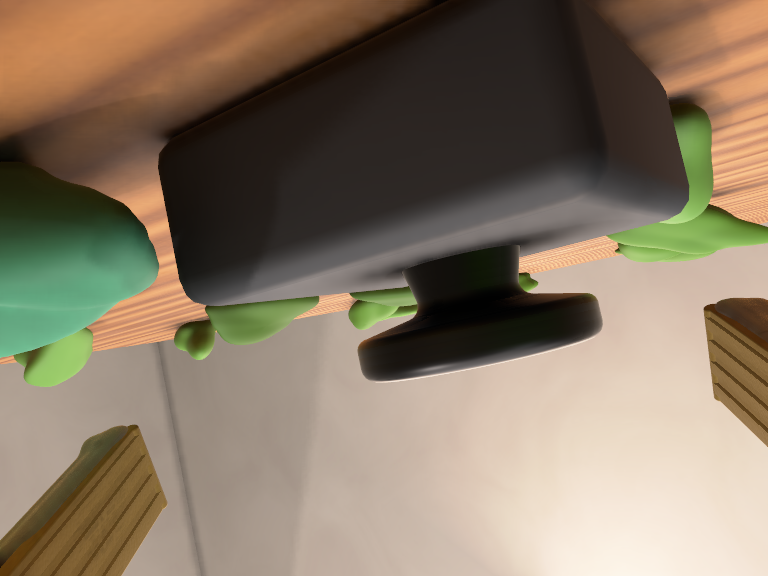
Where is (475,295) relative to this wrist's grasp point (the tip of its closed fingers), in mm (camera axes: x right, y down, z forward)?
(15, -29, 4)

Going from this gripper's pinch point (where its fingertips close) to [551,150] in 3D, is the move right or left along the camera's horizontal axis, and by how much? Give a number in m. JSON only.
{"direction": "right", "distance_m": 0.020}

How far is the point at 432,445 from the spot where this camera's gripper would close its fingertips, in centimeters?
202.2

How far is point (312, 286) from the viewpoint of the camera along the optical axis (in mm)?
175

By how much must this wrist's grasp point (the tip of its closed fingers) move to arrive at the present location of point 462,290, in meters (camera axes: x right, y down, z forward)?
(0.011, -0.030, 0.005)

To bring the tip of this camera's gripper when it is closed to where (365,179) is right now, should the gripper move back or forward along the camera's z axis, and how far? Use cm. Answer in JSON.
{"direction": "back", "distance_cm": 3.1}

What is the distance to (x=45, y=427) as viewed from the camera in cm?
233.0

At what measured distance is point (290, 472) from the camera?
244.7 cm

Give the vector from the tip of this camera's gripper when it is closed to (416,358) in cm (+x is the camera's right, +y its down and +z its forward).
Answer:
(-0.1, -1.4, -1.0)

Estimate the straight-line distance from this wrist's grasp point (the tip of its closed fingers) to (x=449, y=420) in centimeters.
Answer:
197.3

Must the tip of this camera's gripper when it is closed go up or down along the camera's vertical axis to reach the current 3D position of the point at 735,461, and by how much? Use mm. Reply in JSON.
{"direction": "down", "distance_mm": 397}

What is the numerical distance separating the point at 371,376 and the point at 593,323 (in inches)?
2.23

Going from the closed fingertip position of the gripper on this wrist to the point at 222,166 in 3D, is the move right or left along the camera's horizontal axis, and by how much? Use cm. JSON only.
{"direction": "left", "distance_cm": 4.6}

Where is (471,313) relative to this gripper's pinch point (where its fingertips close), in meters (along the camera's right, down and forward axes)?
(0.012, -0.025, -0.008)

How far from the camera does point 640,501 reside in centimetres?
180.8

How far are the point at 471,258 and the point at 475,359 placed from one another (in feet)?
0.097

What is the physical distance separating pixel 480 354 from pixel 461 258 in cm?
2.9

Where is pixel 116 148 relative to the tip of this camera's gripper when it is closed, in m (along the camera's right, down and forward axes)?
(-0.077, -0.067, 0.006)

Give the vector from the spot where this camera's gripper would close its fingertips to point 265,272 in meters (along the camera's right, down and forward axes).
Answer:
(-0.036, -0.034, -0.014)

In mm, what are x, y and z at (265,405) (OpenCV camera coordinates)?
(-433, 430, 2494)
